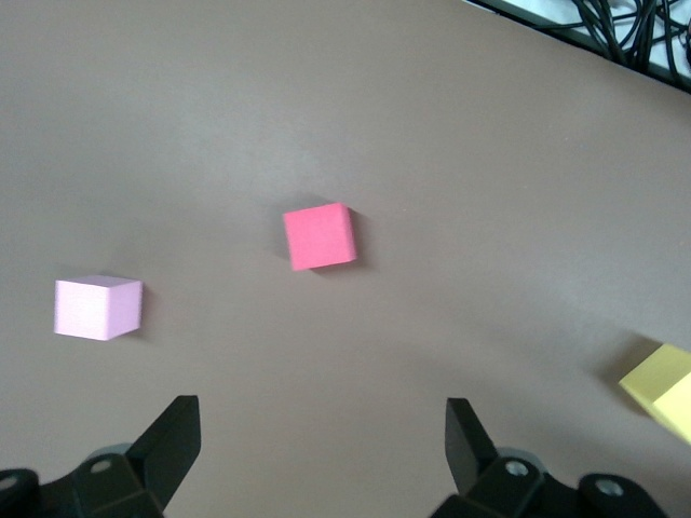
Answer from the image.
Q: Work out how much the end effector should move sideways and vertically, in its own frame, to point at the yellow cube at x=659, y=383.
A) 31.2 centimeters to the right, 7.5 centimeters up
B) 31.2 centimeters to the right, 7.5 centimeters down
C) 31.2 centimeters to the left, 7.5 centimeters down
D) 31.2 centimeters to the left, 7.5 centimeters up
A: B
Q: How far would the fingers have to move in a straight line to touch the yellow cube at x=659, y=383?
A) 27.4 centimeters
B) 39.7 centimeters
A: B
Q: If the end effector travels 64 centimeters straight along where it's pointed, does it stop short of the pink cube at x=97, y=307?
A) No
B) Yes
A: A
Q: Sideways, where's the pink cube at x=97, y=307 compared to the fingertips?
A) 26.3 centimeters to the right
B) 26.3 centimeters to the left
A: B
